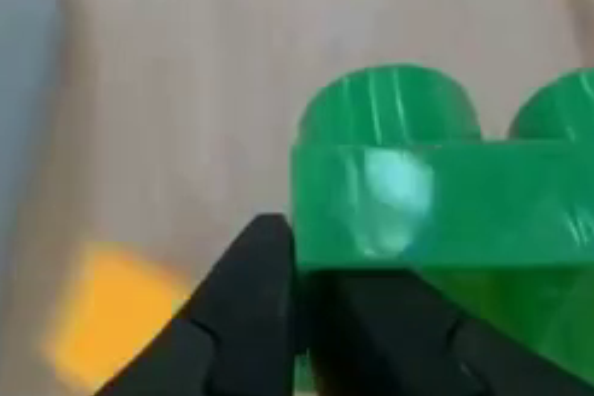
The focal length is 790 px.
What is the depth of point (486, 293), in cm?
9.1
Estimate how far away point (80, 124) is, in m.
0.249
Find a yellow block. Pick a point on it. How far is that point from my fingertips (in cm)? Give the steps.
Where the fingertips would meet: pixel (288, 242), depth ≈ 11.0 cm
Yellow block: pixel (126, 293), depth ≈ 19.0 cm
Forward = object depth - fingertip depth = 19.0 - 11.0 = 8.0 cm
Right of the fingertips ≈ -3.2 cm
Down from the fingertips ≈ 2.7 cm
Straight-line distance = √(forward² + right² + down²) = √(8.0² + (-3.2)² + 2.7²) = 9.0 cm
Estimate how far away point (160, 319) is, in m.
0.185
